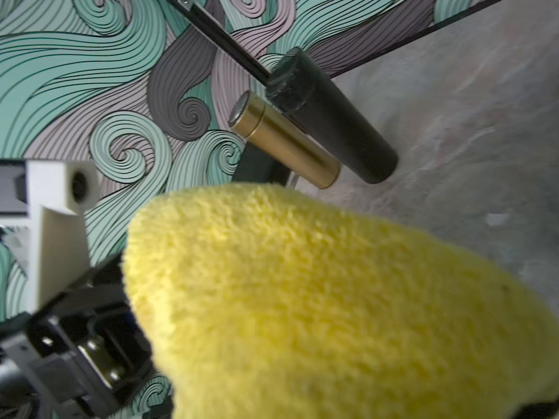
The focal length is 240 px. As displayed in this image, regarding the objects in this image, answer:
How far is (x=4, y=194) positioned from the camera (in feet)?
0.423

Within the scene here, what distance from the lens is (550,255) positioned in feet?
0.744

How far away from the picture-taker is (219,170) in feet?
2.366

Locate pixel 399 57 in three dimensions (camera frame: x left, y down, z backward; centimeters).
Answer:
(-23.1, -27.4, -45.9)

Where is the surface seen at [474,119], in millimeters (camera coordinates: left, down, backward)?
(-258, -112, -320)

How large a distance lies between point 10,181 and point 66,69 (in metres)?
0.553

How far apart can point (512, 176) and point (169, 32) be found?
2.488 ft

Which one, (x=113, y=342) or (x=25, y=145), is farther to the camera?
(x=25, y=145)

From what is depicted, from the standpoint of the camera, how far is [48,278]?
0.139 metres

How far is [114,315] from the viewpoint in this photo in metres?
0.124

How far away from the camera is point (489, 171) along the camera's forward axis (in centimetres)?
28.6

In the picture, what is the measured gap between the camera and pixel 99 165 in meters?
0.547

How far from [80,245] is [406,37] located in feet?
2.032

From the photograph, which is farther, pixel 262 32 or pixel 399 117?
pixel 262 32

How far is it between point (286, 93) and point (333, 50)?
1.363 ft

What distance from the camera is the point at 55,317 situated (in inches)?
4.44

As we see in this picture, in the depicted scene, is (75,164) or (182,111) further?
(182,111)

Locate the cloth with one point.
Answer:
[330,291]
